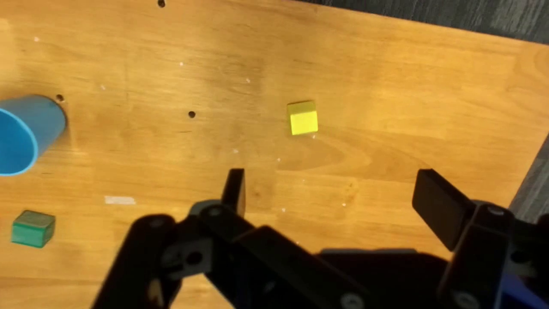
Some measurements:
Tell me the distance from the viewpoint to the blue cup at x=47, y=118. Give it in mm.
345 mm

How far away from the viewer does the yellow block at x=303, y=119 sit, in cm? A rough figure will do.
39 cm

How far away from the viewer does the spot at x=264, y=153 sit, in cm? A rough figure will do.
43 cm

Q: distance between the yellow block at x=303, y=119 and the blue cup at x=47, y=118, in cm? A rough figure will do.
29 cm

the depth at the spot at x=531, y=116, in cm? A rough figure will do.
43 cm

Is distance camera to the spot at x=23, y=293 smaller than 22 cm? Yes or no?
no

